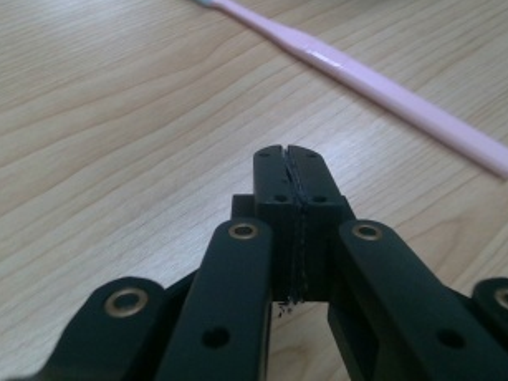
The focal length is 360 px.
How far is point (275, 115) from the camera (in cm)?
15.8
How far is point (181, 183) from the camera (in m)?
0.140
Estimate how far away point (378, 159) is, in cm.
15.3
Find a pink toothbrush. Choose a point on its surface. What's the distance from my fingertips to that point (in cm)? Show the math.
Where the fingertips would meet: pixel (293, 188), depth ≈ 11.2 cm
Pink toothbrush: pixel (379, 88), depth ≈ 16.5 cm
Forward = object depth - fingertip depth = 16.5 - 11.2 = 5.3 cm
Right of the fingertips ≈ 4.4 cm
Down from the fingertips ≈ -4.5 cm
Total distance = √(forward² + right² + down²) = √(5.3² + 4.4² + (-4.5)²) = 8.2 cm
